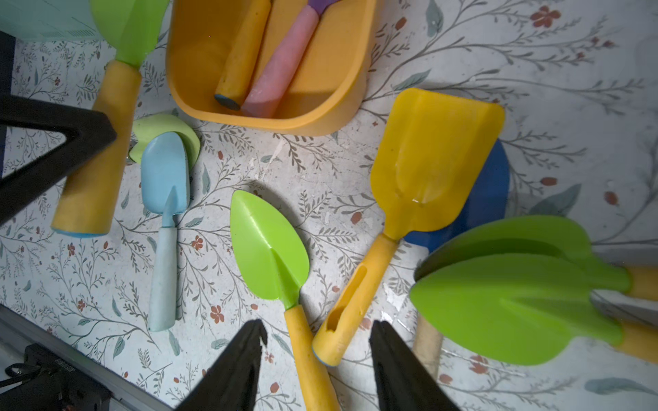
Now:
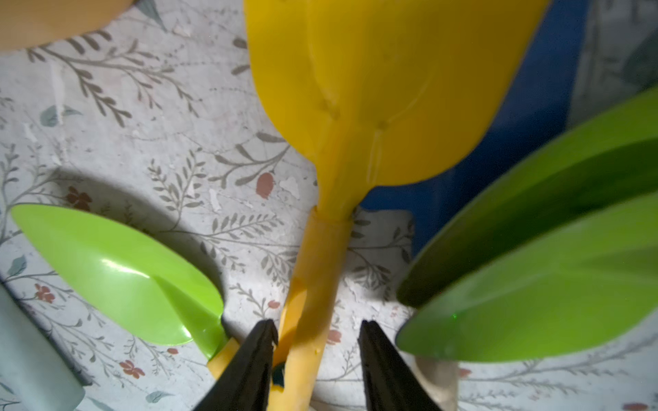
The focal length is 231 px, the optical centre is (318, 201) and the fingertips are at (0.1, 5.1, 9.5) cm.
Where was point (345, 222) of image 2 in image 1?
[395, 243]
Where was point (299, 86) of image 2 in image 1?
[389, 180]
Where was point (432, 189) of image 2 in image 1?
[440, 239]
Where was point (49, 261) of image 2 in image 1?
[231, 221]
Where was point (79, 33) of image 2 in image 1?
[302, 134]
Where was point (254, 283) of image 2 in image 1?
[329, 271]
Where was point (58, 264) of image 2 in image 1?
[234, 224]
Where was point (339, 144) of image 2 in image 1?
[401, 207]
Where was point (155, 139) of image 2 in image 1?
[311, 181]
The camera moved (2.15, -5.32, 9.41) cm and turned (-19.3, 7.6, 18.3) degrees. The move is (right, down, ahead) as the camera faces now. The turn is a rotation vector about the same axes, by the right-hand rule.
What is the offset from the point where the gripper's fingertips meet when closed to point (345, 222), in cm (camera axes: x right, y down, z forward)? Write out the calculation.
Same point in image 1: (395, 243)
Lens distortion: small
Without the rotation = (395, 243) rotated by (19.3, -7.6, -18.3) degrees = (360, 145)
Disparity in y = 145 - 222 = -77 px
Pixels from centre = 145 - 201 = -56 px
Depth = (focal length * move down - pixels from centre * move ahead) / disparity = (231 * (-5.32) - (-56) * 9.41) / (-77) = (-1228.92 - (-526.96)) / (-77) = -701.96 / (-77) = 9.1 cm
Right of the camera = (x - centre x) * depth / focal length = (345 - 318) * 9.1 / 231 = 1.1 cm
Down from the camera = (y - centre y) * depth / focal length = (222 - 201) * 9.1 / 231 = 0.8 cm
From the fingertips = (right, down, depth) - fingertips = (1.1, 0.8, 9.1) - (0.1, 5.1, 9.5) = (1.0, -4.3, -0.4) cm
Between the fingers? no
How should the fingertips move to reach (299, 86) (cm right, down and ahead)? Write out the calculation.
Same point in image 1: (389, 180)
Lens distortion: small
Without the rotation = (389, 180) rotated by (19.3, -7.6, -18.3) degrees = (339, 80)
Disparity in x = 339 - 299 = 40 px
Pixels from centre = 339 - 318 = 21 px
Depth = (focal length * move right - pixels from centre * move ahead) / disparity = (231 * 2.15 - 21 * 9.41) / 40 = (496.65 - 197.61) / 40 = 299.04 / 40 = 7.5 cm
Right of the camera ~ -0.6 cm
Down from the camera ~ -3.5 cm
From the fingertips = (right, down, depth) - fingertips = (-0.6, -3.5, 7.5) - (0.1, 5.1, 9.5) = (-0.7, -8.6, -2.0) cm
Between the fingers? no
